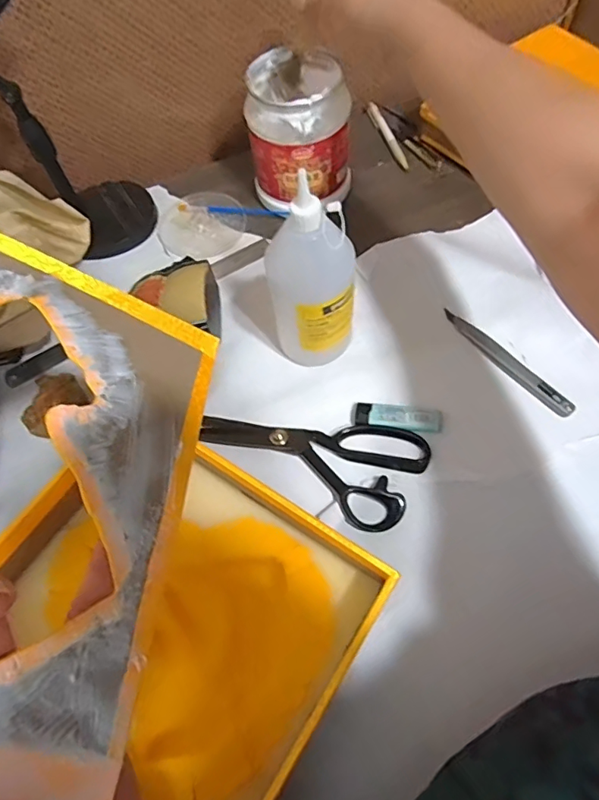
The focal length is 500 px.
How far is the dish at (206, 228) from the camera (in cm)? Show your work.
Edge pixels: (157, 224), (246, 224)
True size ≈ 10.7 cm
Size in pixels = 246 − 157 = 89 px
Distance = focal length × true size ÷ size in pixels = 500 × 10.7 ÷ 89 = 60.1 cm
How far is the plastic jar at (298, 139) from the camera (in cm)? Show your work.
Edge pixels: (284, 47), (284, 211)
True size ≈ 18.6 cm
Size in pixels = 211 − 47 = 164 px
Distance = focal length × true size ÷ size in pixels = 500 × 18.6 ÷ 164 = 56.7 cm
